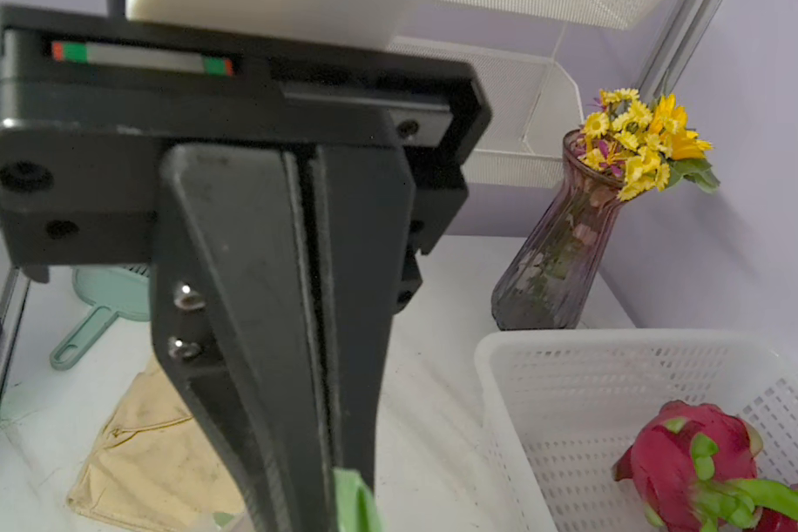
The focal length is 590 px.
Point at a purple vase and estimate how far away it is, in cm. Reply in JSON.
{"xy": [542, 289], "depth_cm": 64.2}
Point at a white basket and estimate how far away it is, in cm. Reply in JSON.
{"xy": [571, 387], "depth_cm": 57.9}
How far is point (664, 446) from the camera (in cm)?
49.9
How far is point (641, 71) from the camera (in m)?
0.75
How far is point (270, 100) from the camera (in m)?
0.11
